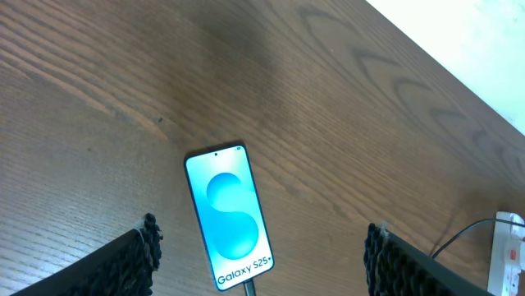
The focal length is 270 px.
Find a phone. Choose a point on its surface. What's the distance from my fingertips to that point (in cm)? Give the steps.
Where the fingertips would meet: at (262, 242), depth ≈ 9.5 cm
Phone: at (219, 175), depth ≈ 30.5 cm
Forward = object depth − fingertip depth = 30.5 − 9.5 = 21.0 cm
Right of the fingertips ≈ -5.1 cm
Down from the fingertips ≈ -0.3 cm
Distance = √(forward² + right² + down²) = √(21.0² + (-5.1)² + (-0.3)²) = 21.6 cm
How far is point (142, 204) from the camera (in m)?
0.279
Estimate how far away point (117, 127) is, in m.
0.276
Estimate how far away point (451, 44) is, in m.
0.467
